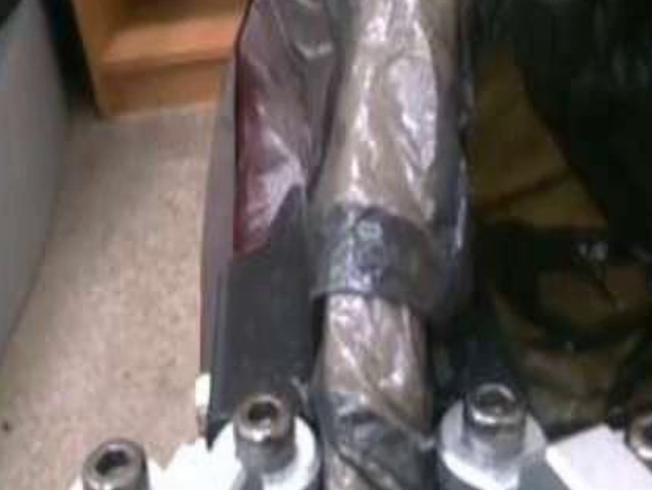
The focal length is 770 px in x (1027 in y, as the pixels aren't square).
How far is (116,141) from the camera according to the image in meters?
1.07

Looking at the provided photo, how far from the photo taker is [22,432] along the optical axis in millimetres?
747

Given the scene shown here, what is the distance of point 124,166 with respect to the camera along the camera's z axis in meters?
1.03

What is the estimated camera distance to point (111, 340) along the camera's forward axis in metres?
0.82

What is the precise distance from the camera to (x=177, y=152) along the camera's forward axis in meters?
1.03

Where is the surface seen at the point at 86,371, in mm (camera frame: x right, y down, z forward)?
(-253, 100, 792)

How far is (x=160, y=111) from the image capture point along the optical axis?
1.11 meters

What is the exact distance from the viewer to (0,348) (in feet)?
2.58

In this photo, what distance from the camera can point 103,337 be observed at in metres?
0.82

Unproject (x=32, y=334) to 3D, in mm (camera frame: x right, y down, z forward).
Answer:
(-330, 75, 833)

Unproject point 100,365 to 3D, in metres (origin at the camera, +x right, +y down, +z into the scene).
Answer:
(-0.240, 0.096, 0.797)

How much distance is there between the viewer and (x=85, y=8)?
105.6 cm
